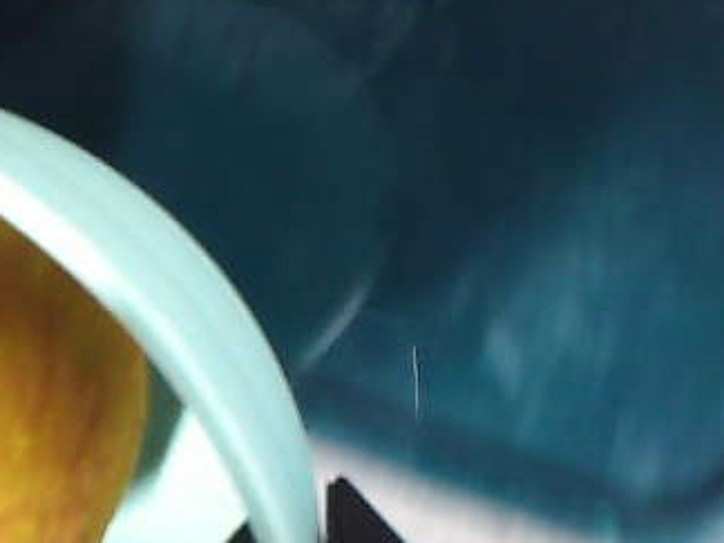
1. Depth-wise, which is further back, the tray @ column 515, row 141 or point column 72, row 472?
tray @ column 515, row 141
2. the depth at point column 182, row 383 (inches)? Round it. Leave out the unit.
3
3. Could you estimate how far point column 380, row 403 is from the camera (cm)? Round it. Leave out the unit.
20
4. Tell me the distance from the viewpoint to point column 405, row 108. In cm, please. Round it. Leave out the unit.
19
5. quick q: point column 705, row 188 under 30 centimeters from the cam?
yep
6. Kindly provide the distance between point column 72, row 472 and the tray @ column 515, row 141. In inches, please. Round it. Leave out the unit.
4
